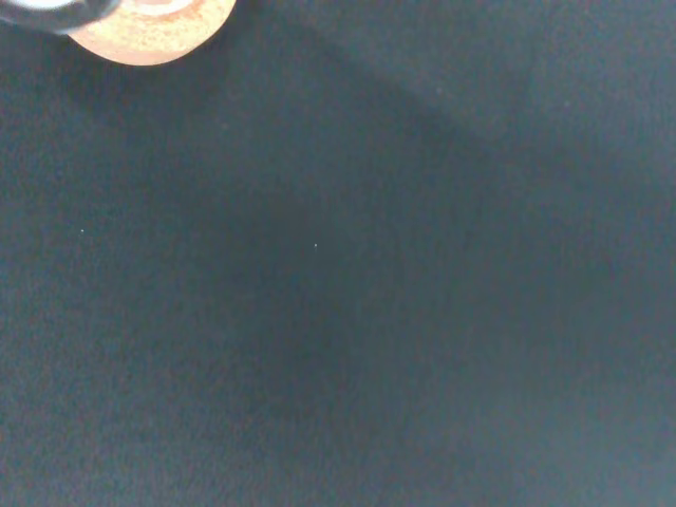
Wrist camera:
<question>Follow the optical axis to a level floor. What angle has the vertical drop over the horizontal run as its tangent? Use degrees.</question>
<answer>63</answer>
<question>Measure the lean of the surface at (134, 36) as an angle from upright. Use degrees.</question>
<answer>77</answer>
